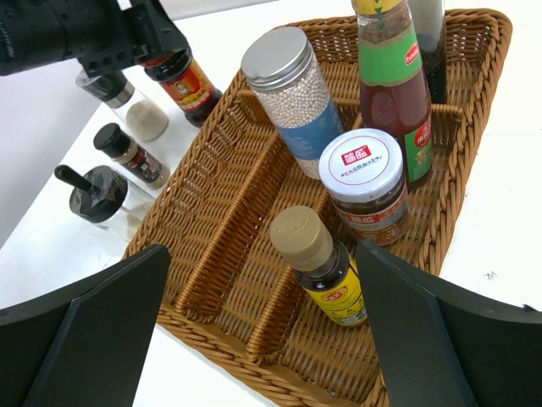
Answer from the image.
1. Is the yellow-capped sauce bottle at x=323, y=263 leftward or rightward of the gripper?
A) left
B) right
B
2. How big is the gap between the gripper tips and the red-lidded jar at x=178, y=72?
A) 34.6 cm
B) 55.5 cm
C) 13.5 cm
D) 21.6 cm
A
3. Along the gripper's axis, how far is the yellow-capped sauce bottle at x=323, y=263 ahead of the jaws?
A) 4.7 cm
B) 9.5 cm
C) 1.1 cm
D) 2.3 cm
C
